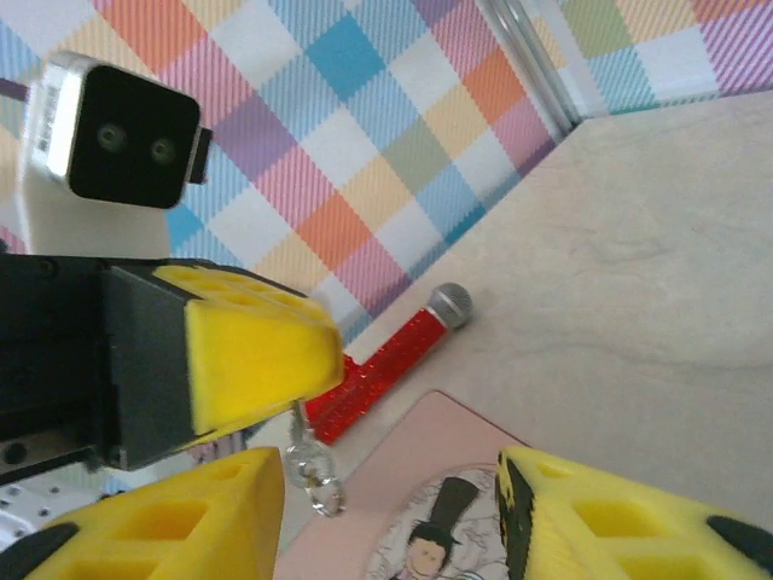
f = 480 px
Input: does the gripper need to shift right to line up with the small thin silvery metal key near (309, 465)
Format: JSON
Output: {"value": false}
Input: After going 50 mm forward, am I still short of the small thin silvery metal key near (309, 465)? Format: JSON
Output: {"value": false}
